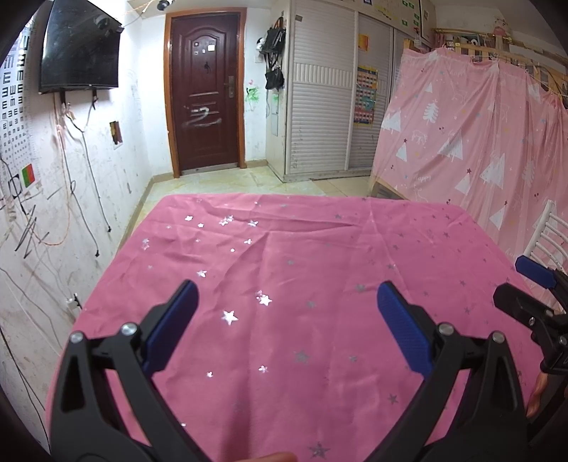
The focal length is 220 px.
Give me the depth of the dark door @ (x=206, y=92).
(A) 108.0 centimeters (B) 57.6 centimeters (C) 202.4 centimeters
(C)
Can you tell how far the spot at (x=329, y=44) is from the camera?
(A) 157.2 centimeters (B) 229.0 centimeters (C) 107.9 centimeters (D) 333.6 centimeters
(A)
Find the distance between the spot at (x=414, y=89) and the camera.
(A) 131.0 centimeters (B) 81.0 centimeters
(A)
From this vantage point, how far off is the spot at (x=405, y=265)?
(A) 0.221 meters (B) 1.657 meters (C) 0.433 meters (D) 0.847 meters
(A)
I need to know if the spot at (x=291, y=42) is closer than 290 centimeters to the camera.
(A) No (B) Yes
(B)
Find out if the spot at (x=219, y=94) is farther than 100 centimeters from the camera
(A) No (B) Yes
(B)
